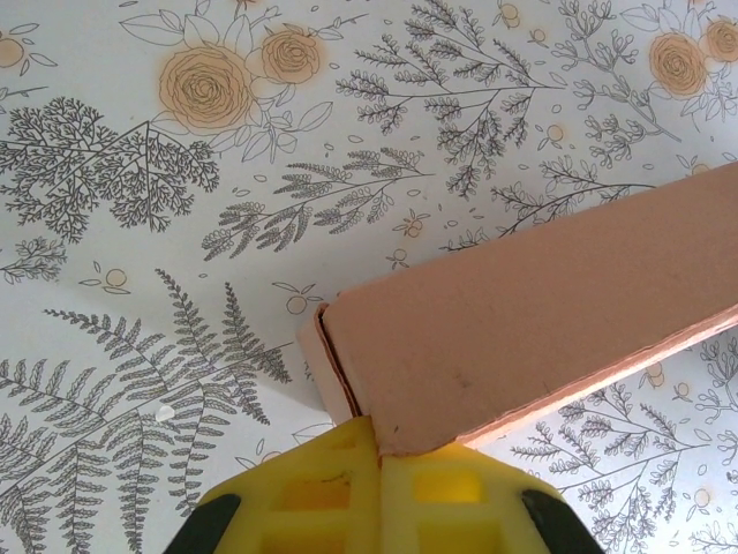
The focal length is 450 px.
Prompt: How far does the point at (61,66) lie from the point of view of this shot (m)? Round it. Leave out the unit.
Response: 0.19

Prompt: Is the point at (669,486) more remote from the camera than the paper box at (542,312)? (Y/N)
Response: Y

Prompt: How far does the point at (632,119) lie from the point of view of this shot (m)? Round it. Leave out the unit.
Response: 0.25

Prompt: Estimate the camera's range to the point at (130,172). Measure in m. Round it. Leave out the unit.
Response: 0.19

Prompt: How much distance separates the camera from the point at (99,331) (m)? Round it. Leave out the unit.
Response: 0.18

